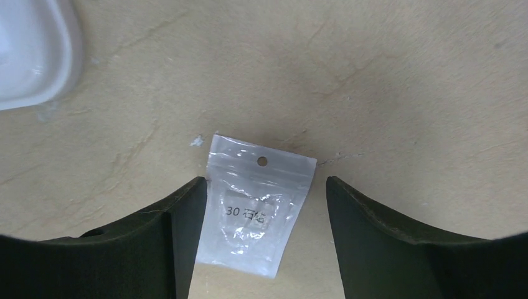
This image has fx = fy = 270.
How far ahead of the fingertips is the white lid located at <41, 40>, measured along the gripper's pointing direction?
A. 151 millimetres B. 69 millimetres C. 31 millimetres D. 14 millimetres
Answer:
C
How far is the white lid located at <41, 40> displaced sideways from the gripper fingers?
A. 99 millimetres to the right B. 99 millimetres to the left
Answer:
B
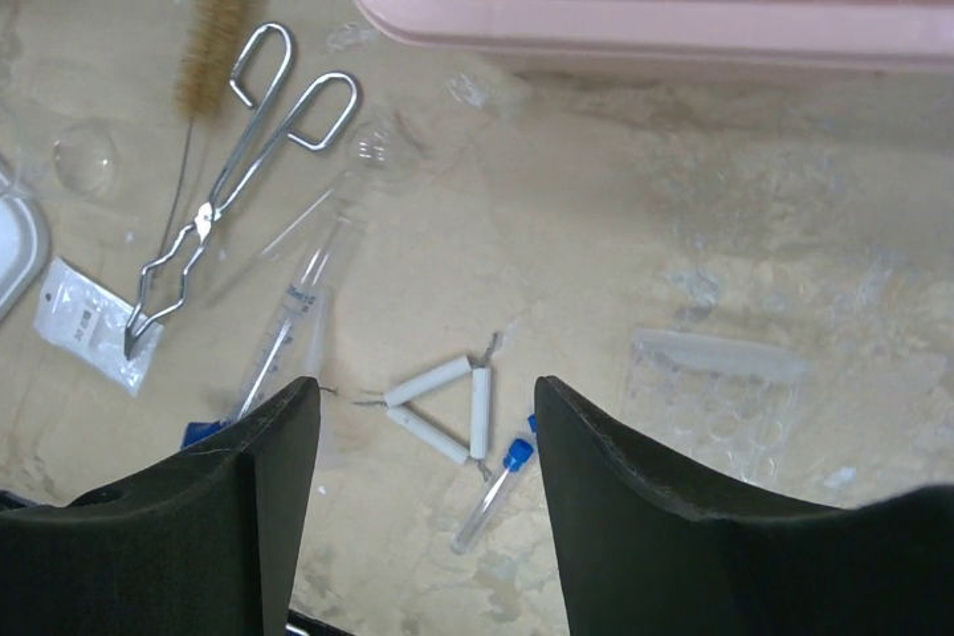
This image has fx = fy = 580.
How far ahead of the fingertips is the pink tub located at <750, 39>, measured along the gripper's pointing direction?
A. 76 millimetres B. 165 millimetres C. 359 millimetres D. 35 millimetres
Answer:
A
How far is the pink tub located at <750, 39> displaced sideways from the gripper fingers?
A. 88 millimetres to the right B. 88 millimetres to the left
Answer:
A
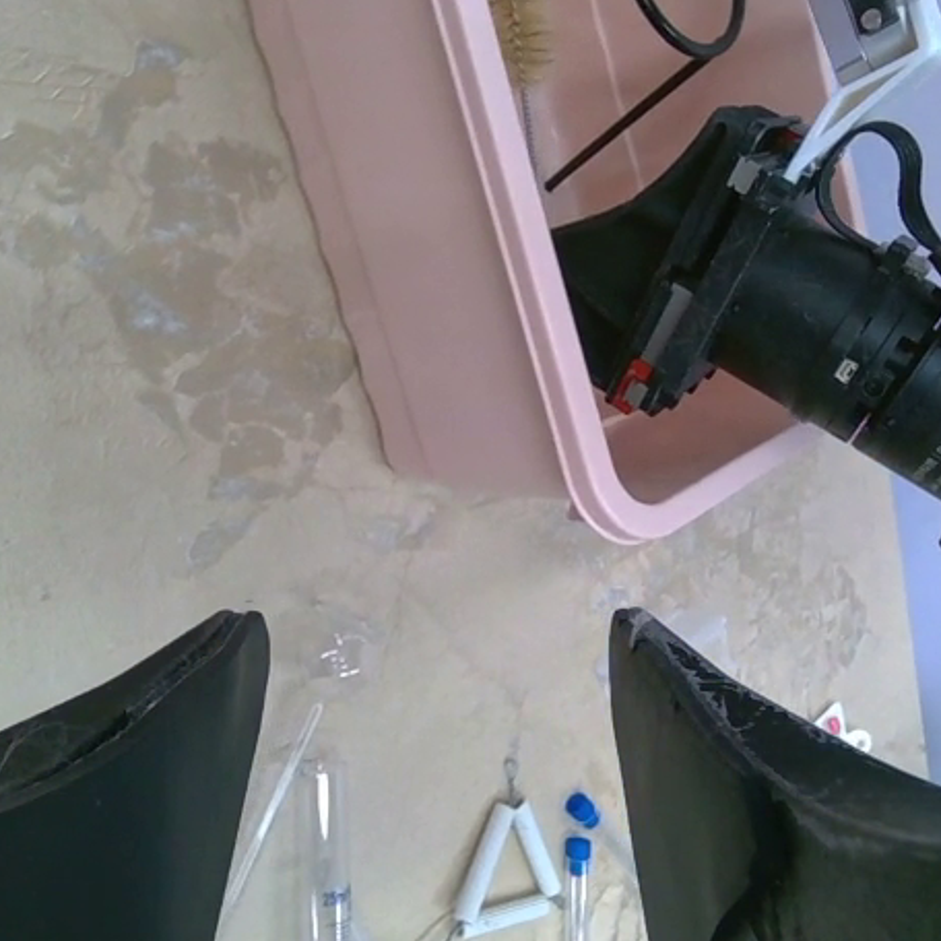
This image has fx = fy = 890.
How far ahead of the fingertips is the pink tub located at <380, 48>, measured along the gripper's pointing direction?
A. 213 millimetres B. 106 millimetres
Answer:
A
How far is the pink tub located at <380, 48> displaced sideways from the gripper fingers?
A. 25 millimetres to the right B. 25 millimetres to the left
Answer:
B
